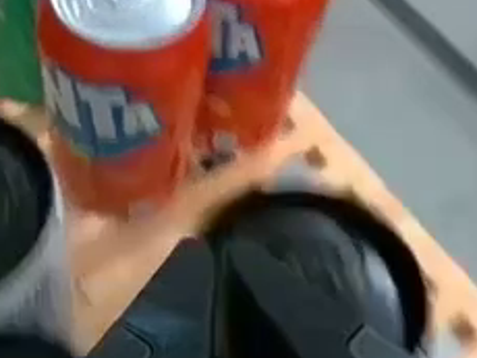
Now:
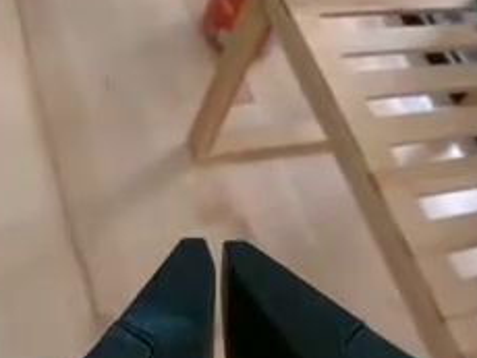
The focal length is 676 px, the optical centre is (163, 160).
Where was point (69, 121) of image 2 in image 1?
out of view
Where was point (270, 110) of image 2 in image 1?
out of view
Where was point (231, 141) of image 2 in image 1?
out of view
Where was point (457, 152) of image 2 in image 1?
out of view
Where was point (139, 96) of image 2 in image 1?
out of view
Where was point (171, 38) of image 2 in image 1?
out of view
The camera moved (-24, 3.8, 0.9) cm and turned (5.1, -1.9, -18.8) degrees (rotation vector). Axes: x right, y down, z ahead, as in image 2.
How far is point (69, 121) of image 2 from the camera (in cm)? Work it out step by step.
Match in image 1: out of view, so can't triangulate
Estimated depth ≈ 47.5 cm
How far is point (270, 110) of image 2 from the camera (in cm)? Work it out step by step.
Match in image 1: out of view, so can't triangulate
Estimated depth ≈ 52.4 cm
